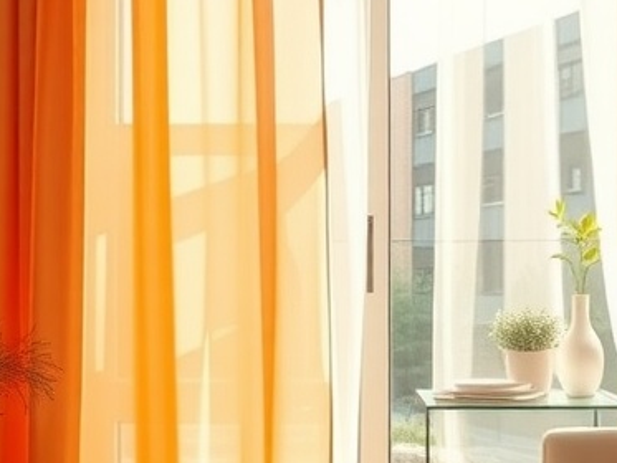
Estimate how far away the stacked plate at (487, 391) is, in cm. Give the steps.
Edges: (430, 392), (543, 391)
Actual size ≈ 27.3 cm
Size in pixels = √((543 - 430)² + (392 - 391)²) = 113 px
Focal length ≈ 1700 px
Distance = focal length · actual size / size in pixels = 1700 · 27.3 / 113 = 410.7 cm
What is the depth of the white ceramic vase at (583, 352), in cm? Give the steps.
Edges: (580, 292), (580, 399)
Actual size ≈ 26.0 cm
Size in pixels = 399 - 292 = 107 px
Distance = focal length · actual size / size in pixels = 1700 · 26.0 / 107 = 413.1 cm
